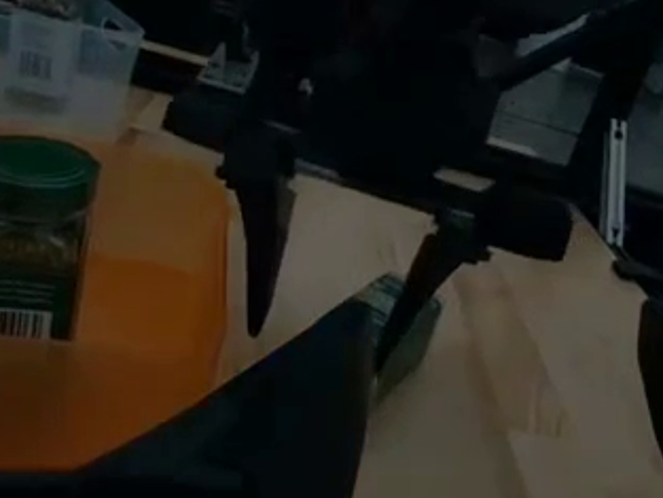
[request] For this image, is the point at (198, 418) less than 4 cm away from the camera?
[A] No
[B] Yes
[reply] [A]
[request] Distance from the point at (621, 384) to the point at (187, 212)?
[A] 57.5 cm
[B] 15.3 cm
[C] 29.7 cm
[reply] [C]
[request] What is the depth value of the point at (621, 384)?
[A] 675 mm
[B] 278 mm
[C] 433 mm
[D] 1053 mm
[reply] [C]
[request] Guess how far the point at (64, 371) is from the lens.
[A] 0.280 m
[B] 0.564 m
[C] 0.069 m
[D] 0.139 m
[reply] [A]
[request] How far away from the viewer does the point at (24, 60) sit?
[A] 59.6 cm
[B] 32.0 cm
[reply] [A]
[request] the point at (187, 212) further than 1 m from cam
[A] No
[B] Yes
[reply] [A]
